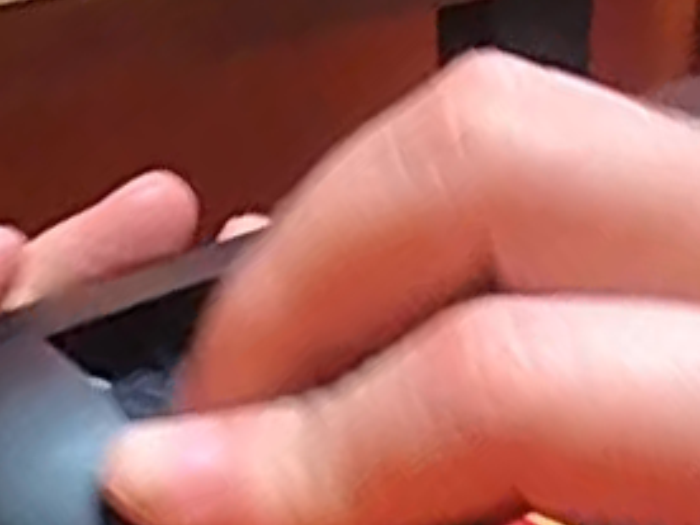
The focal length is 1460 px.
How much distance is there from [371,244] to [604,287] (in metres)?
0.022

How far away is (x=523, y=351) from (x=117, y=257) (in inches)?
2.66

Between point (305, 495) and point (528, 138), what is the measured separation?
1.47 inches

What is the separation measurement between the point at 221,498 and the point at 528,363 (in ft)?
0.102

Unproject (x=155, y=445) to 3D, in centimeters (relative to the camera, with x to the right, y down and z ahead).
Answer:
(-1.8, 1.7, 13.6)

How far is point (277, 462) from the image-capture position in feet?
0.433

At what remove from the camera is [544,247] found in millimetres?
131

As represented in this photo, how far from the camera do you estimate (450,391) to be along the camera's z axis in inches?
4.81

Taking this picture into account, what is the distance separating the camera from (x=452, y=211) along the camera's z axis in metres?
0.131

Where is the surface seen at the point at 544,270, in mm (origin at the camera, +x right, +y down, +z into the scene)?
(18, 1, 132)

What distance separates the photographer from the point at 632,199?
0.129 meters

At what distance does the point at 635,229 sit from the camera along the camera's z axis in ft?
0.427

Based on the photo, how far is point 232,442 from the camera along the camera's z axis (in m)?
0.135

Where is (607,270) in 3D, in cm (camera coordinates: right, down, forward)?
(2.3, 0.1, 13.1)

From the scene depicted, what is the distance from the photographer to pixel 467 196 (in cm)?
13.1

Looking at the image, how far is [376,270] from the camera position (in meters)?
0.134
